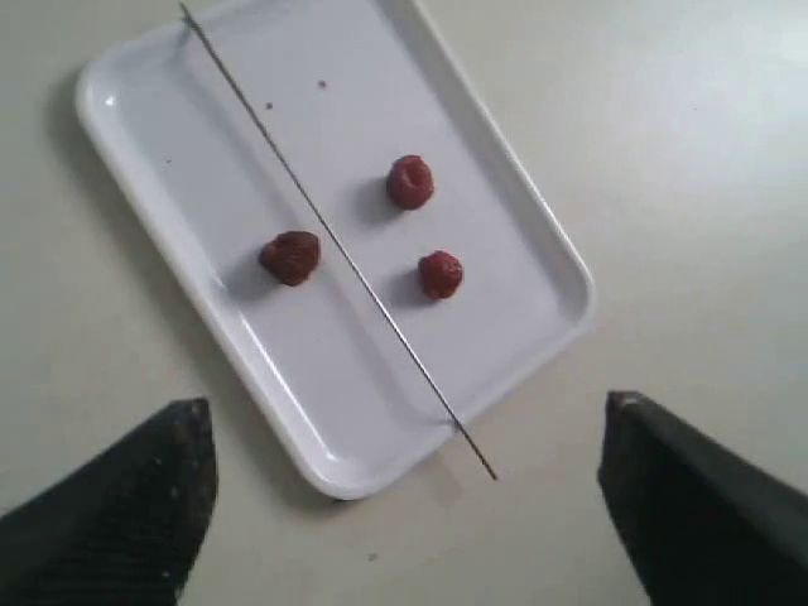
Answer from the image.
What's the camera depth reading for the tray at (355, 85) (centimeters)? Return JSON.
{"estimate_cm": 35.1}
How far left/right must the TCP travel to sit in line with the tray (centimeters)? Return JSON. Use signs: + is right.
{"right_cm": -2.8}
